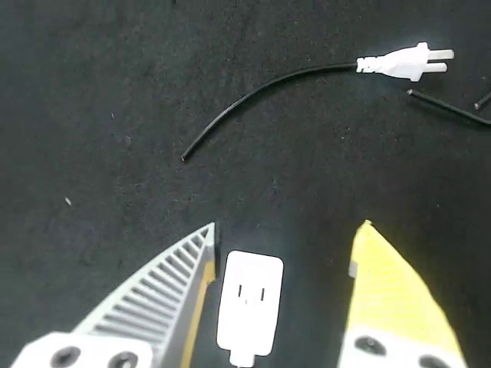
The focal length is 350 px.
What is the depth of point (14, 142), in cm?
21.2
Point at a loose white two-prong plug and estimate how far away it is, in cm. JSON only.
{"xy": [403, 63], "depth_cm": 21.0}
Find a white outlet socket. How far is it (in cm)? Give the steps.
Location: (250, 303)
Edges: (219, 306), (278, 314)
Apparent size = √((278 - 219)² + (314 - 306)²) = 60 px
Physical size ≈ 2.9 cm
Distance = focal length × physical size / apparent size = 350 × 2.9 / 60 = 16.9 cm
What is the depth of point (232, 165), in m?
0.209
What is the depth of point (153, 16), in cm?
22.9
